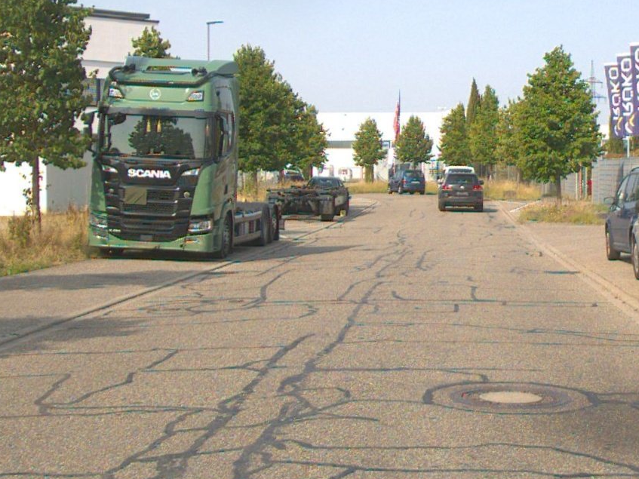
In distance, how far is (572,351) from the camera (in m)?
10.7

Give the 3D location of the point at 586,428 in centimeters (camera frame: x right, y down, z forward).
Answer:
(162, 111, 735)

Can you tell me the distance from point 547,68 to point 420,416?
3598cm

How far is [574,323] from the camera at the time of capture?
1281cm

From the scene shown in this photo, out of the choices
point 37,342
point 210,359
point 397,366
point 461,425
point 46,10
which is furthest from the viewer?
point 46,10

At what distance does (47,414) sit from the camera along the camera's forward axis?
848cm

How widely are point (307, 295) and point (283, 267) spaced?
19.4ft

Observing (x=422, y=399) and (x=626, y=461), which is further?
(x=422, y=399)

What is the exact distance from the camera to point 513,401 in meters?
8.25

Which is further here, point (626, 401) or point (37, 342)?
point (37, 342)

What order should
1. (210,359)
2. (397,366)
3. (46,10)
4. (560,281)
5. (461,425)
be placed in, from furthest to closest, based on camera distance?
(46,10) > (560,281) > (210,359) > (397,366) > (461,425)

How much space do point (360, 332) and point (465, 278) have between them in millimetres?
6985

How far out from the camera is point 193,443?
7.10 meters

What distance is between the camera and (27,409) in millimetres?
8555

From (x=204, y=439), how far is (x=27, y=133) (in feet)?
56.7

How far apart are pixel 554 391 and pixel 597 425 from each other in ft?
3.74

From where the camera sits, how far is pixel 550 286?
17277 mm

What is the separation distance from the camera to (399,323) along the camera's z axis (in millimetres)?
12782

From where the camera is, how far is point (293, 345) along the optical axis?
1115 centimetres

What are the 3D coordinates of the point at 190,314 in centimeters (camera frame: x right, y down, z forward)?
(-146, 81, 1439)

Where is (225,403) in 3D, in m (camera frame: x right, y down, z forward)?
(-0.62, 1.04, 8.34)

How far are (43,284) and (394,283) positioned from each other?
5073 millimetres
